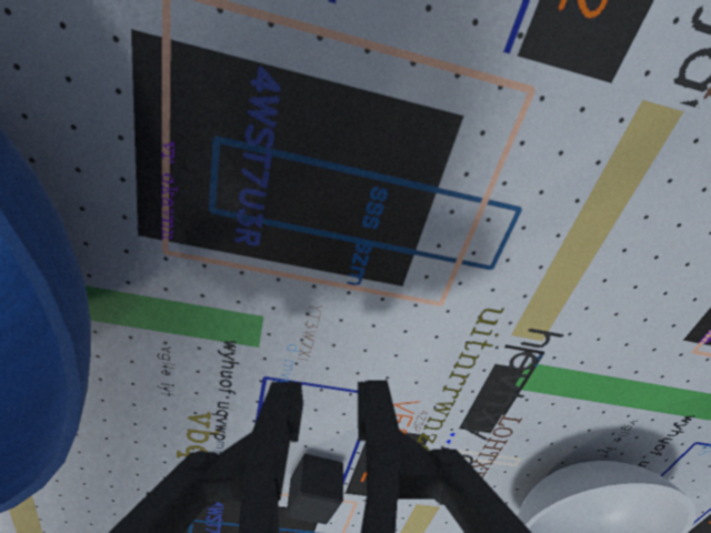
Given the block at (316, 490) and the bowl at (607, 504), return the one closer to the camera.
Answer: The block.
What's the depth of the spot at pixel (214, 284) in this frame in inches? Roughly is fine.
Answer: 6 inches.
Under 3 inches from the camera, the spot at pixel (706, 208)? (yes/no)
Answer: No.
